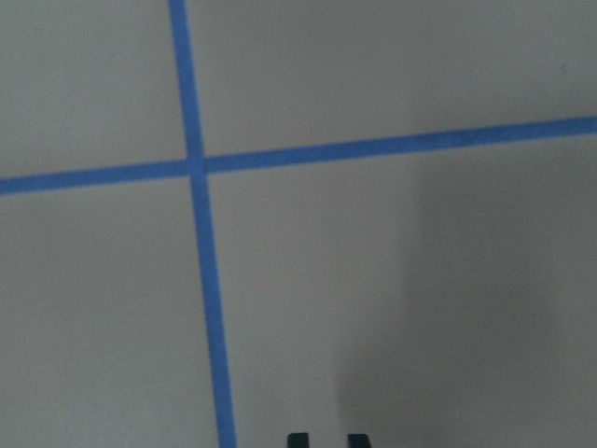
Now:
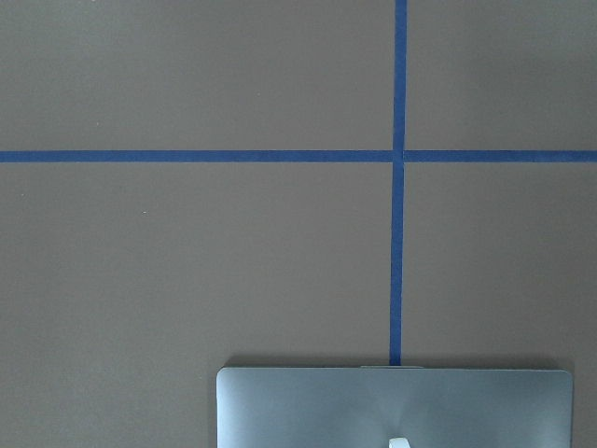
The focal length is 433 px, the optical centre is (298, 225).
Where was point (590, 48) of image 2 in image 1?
out of view
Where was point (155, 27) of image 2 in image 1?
out of view
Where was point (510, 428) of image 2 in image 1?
out of view
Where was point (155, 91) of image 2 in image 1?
out of view
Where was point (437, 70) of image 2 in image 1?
out of view
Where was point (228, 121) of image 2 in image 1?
out of view
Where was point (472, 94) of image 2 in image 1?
out of view
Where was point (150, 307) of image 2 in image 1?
out of view
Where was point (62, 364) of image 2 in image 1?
out of view
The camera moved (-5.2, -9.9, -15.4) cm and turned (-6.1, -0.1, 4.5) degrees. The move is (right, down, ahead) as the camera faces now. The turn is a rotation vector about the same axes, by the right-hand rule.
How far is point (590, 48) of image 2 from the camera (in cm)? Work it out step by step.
In image 1: out of view, so can't triangulate
Depth ≈ 36.3 cm
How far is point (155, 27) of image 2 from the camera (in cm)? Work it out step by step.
In image 1: out of view, so can't triangulate
Depth ≈ 37.7 cm
